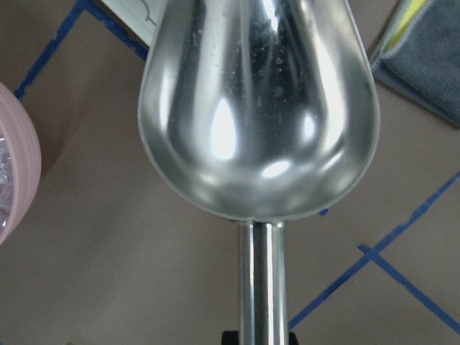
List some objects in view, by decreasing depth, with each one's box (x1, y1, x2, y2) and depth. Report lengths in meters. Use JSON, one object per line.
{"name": "gray cloth", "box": [372, 0, 460, 127], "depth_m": 0.307}
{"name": "clear plastic bag", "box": [0, 133, 14, 230], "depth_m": 0.306}
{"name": "pink bowl", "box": [0, 83, 41, 244], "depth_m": 0.266}

